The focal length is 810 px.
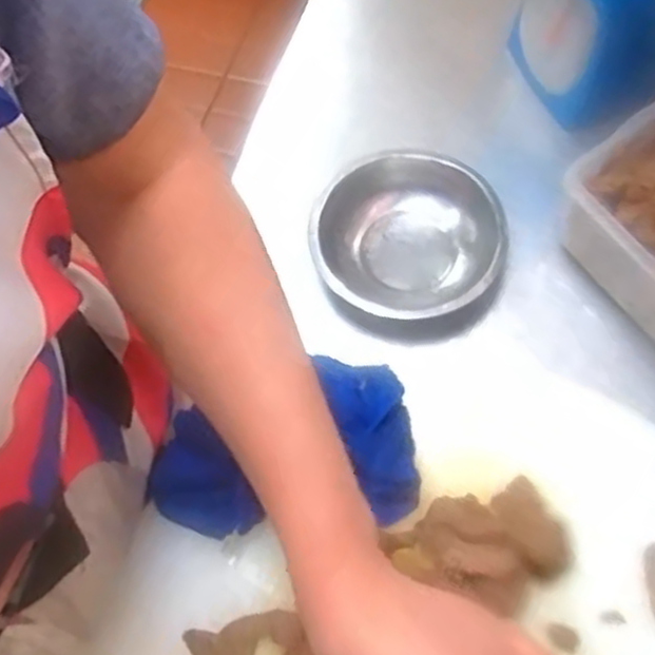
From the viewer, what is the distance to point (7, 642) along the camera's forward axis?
1.234 ft

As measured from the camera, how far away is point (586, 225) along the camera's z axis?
0.547 m

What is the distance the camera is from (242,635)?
1.462 ft

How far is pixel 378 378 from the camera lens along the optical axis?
46.3 centimetres

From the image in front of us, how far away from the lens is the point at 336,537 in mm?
379

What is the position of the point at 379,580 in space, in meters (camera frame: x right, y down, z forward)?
(0.026, 0.113, 0.383)

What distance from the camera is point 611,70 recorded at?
0.602 m

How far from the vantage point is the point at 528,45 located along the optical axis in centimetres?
65.9

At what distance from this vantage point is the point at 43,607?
0.387 m

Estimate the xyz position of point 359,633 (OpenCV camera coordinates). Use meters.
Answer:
(0.016, 0.129, 0.365)

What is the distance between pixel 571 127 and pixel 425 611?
44.6cm

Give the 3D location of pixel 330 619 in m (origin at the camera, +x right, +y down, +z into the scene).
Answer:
(0.004, 0.124, 0.367)

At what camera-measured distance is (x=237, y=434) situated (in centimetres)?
37.8
